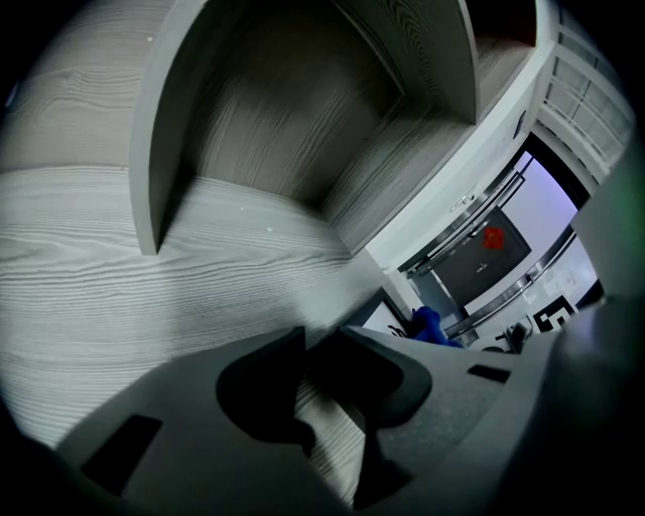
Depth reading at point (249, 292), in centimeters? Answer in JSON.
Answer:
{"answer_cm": 10.2}
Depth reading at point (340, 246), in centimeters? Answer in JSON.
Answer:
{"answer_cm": 24.1}
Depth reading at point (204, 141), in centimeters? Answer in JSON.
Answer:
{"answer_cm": 12.1}
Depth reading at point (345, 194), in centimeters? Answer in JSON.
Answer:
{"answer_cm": 25.9}
